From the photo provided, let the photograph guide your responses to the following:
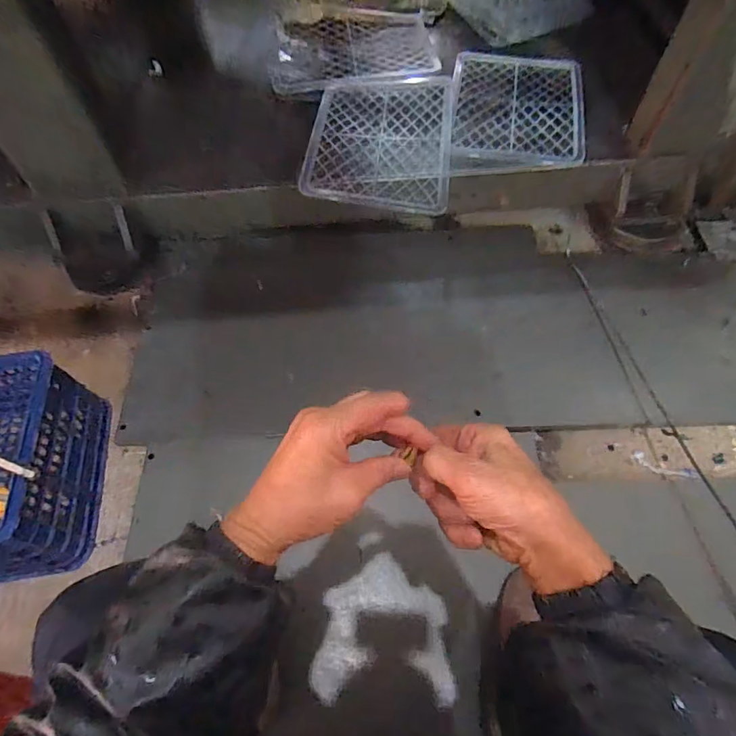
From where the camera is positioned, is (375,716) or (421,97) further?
(421,97)

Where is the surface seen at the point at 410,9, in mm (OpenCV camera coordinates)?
(123, -1040, 1362)

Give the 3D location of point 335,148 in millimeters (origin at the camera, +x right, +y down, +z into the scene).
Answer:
(-72, -484, 1035)

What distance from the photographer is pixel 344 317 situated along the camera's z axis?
104.9cm

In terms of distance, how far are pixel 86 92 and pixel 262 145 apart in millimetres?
384

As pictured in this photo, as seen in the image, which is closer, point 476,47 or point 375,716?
point 375,716

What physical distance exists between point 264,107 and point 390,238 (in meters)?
0.470

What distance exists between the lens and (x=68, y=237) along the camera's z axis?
102.2 centimetres

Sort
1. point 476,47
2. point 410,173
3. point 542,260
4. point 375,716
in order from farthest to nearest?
1. point 476,47
2. point 542,260
3. point 410,173
4. point 375,716

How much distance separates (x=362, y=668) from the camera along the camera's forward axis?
708 millimetres

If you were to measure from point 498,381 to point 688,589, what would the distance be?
1.499 ft

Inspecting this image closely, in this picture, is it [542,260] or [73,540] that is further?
[542,260]

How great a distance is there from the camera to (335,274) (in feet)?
3.489

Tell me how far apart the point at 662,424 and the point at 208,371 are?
86.7 centimetres

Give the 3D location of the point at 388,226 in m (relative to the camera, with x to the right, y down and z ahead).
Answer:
(0.049, -0.335, 1.115)

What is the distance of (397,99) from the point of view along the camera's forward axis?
3.709 ft

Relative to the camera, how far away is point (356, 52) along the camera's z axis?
1.229m

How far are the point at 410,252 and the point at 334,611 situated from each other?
754 millimetres

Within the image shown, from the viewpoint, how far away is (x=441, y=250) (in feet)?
3.682

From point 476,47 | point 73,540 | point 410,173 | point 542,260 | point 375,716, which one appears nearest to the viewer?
point 375,716

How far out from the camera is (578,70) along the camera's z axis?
1166 millimetres

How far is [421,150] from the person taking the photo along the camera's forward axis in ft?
3.393

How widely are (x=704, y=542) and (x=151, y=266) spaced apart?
1.214 metres
